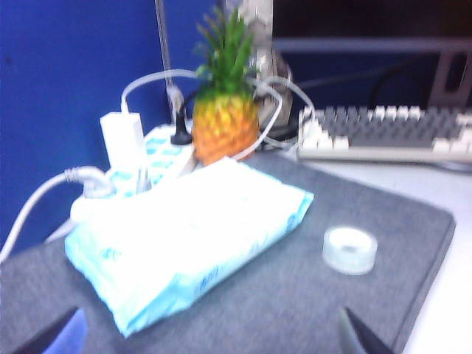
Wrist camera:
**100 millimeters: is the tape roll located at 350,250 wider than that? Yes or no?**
no

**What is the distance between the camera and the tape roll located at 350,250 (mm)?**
The camera is 304 millimeters from the tape roll located at 350,250.

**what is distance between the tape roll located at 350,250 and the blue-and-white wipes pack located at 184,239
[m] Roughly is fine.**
Around 0.15 meters, point to point.

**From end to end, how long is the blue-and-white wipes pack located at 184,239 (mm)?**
I'd put the blue-and-white wipes pack located at 184,239 at 196 millimeters.

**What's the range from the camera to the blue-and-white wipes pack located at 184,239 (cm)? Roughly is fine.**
It's about 27 centimeters away.

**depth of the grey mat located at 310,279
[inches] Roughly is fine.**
The camera is 11 inches from the grey mat located at 310,279.

